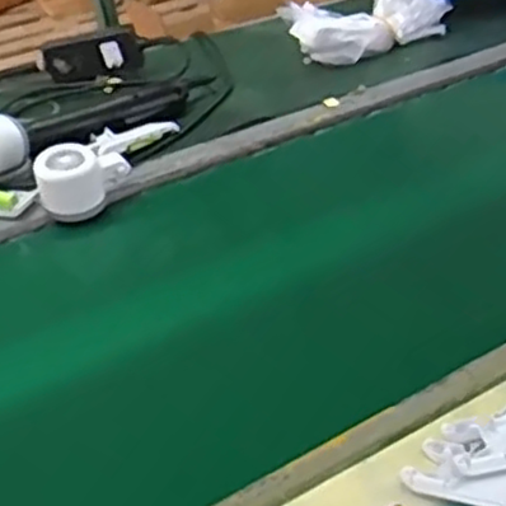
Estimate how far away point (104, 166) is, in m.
0.814
